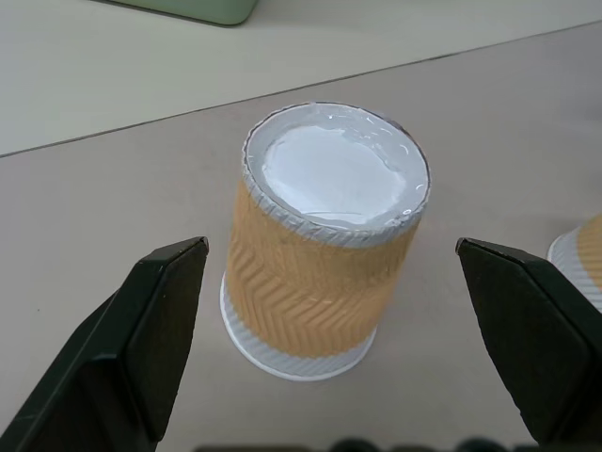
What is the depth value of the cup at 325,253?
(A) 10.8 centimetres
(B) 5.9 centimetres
A

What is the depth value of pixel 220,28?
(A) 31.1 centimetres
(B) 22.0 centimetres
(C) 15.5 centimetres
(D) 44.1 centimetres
A

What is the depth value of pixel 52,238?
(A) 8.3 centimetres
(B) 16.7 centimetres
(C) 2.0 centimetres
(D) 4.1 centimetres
B

